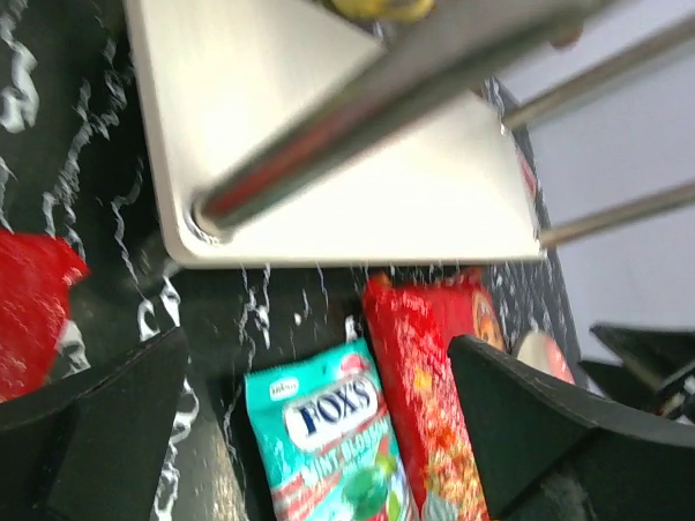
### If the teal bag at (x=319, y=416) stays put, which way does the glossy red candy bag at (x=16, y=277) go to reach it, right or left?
Right

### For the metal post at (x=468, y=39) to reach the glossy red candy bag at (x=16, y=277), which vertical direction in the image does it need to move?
Down

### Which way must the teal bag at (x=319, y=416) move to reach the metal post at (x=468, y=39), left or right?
Right

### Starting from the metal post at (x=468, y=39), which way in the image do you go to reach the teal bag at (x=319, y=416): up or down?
Down

